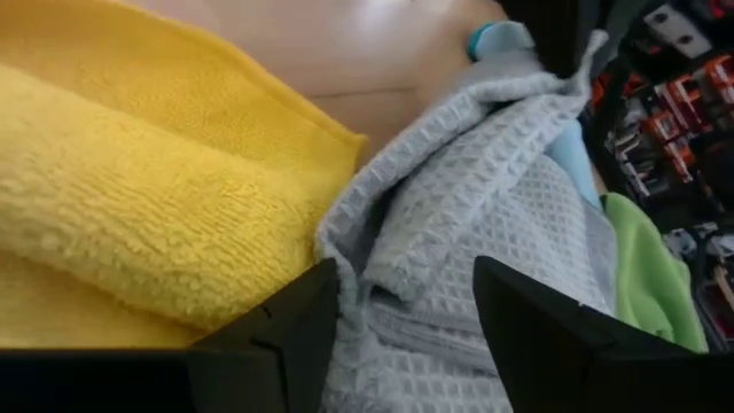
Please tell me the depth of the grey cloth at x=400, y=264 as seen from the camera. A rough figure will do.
0.11 metres
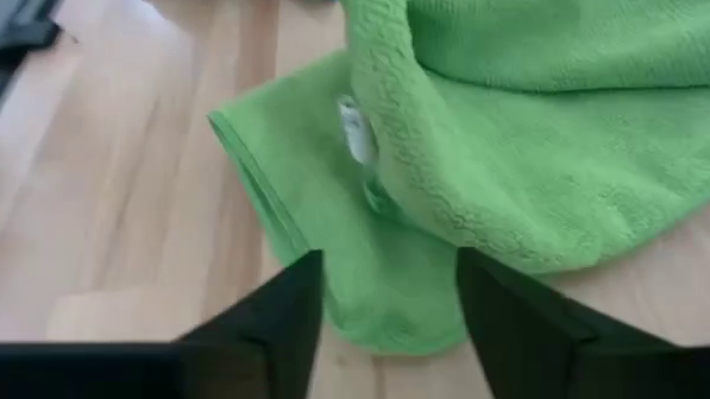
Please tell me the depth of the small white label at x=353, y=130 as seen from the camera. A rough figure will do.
0.13 metres
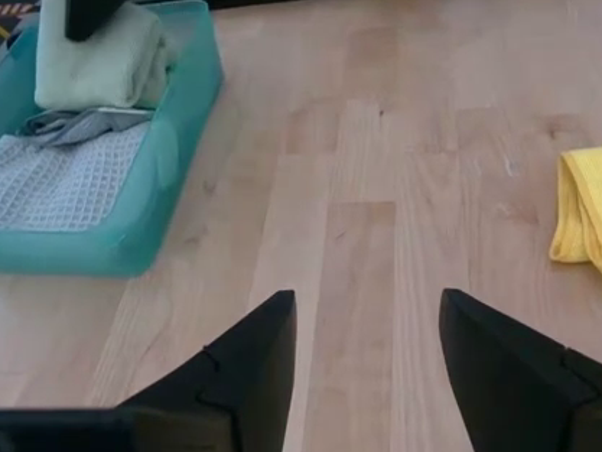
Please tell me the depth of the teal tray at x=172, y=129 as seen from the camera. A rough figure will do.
0.36 metres
